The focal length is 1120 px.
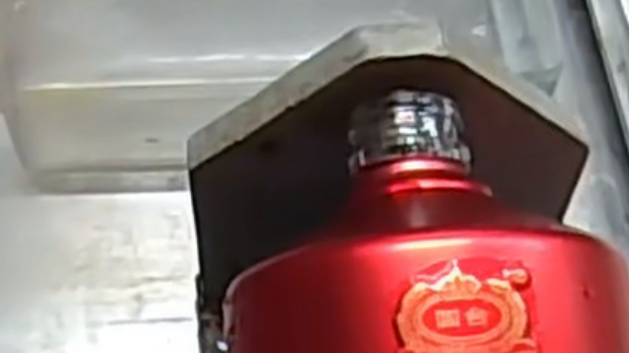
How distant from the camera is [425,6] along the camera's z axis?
1.176 ft

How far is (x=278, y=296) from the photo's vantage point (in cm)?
22.5

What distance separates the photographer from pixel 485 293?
0.651ft

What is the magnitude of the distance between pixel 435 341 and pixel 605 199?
195 mm

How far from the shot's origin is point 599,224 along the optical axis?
1.218 ft

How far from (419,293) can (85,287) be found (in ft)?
0.600

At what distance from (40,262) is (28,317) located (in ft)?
0.063

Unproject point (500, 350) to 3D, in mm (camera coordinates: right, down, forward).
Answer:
(31, 30, 195)

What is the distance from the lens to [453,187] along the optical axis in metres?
0.241

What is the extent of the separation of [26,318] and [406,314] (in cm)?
18.6

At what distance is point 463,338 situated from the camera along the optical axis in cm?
19.6

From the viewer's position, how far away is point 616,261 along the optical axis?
228mm

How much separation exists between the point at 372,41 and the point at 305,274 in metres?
0.054

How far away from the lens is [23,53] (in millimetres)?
345

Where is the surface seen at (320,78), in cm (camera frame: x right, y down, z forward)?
(0.1, -2.2, 25.0)

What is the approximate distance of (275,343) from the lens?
8.70 inches

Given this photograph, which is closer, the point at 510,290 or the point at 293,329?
the point at 510,290

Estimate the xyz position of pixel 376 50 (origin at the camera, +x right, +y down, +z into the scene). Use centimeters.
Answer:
(1.3, -2.7, 24.3)

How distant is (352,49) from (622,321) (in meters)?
0.079
